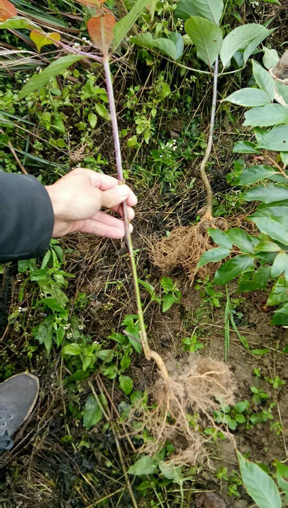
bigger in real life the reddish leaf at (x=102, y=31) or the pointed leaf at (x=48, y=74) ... the pointed leaf
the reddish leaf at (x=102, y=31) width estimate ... 3.6 cm
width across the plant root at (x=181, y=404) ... 15.7 cm
